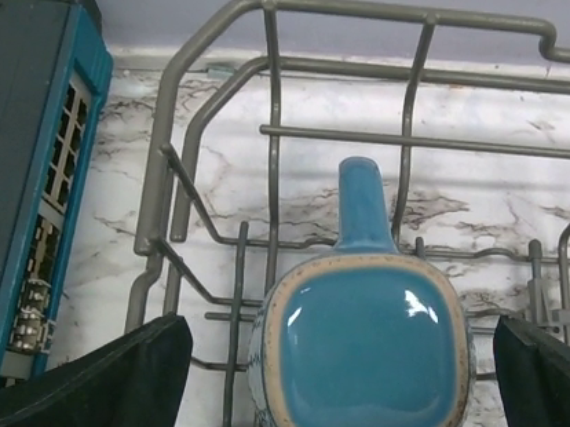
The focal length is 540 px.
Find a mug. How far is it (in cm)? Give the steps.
Location: (362, 360)
Endpoints: (279, 281), (469, 388)
Span in pixels = √((469 - 279)² + (388 - 281)²) = 218 px
True span ≈ 5.4 cm
Depth = focal length · true span / span in pixels = 540 · 5.4 / 218 = 13.4 cm
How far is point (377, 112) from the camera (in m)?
0.291
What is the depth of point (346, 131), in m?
0.265
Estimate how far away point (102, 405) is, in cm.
10.2
